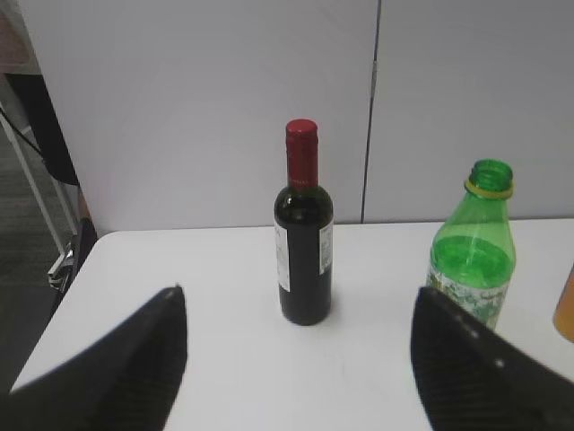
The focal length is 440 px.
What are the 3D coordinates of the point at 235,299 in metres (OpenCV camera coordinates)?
(-0.062, 0.109, 0.500)

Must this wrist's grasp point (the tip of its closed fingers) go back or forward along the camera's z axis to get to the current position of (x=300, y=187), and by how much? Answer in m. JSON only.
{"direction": "forward", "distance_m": 0.266}

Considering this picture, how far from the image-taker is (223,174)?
0.579 m

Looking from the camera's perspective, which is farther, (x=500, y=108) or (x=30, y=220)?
(x=30, y=220)

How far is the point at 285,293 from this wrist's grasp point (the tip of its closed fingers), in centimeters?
33.6

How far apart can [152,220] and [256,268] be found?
0.559 feet

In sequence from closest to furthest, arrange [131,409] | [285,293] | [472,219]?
[131,409] → [472,219] → [285,293]

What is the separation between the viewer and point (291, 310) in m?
0.460

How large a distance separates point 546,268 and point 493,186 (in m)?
0.311

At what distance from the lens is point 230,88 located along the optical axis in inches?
20.28

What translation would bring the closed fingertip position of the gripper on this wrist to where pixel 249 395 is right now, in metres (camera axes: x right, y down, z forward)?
(-0.039, 0.142, 0.282)

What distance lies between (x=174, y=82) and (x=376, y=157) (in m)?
0.266

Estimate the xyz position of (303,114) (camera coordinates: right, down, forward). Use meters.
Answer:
(0.017, -0.108, 0.535)

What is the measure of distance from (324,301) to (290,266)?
0.066 metres

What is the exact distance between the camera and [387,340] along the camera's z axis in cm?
45.7

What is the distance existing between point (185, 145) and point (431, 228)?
1.171 feet

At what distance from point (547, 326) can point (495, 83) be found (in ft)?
0.911

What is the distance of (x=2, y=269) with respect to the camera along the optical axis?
1.575 metres

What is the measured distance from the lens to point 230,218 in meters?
0.614

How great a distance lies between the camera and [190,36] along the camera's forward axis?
1.580 ft

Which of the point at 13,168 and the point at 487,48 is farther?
the point at 13,168

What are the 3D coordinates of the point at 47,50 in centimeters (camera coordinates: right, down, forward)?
(-26.6, -16.7, 48.8)

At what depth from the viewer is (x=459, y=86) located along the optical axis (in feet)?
1.712

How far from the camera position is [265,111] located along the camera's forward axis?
20.93 inches

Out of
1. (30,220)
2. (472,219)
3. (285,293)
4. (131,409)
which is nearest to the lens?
(131,409)

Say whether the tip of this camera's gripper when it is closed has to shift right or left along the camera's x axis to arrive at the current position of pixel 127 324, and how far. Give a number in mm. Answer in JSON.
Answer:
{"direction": "left", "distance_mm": 37}

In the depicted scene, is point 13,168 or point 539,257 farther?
point 13,168
